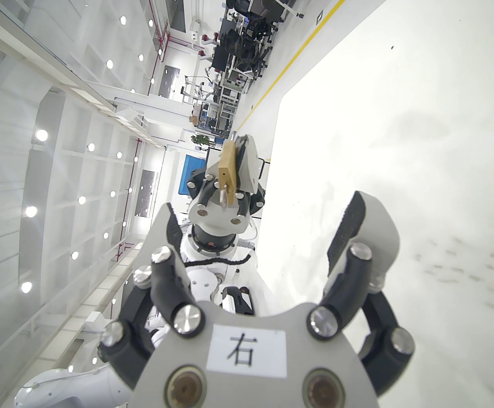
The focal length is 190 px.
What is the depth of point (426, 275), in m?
0.173
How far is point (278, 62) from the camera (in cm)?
301.1
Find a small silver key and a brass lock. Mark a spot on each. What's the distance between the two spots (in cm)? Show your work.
Small silver key: at (223, 196), depth: about 15.1 cm
Brass lock: at (227, 170), depth: about 14.1 cm
Offset in the image plane: about 2.1 cm
Depth offset = 15.1 - 14.1 = 1.0 cm
Straight-line distance = sqrt(offset in the image plane^2 + depth offset^2) = sqrt(2.1^2 + 1.0^2) = 2.3 cm
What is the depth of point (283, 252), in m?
0.456
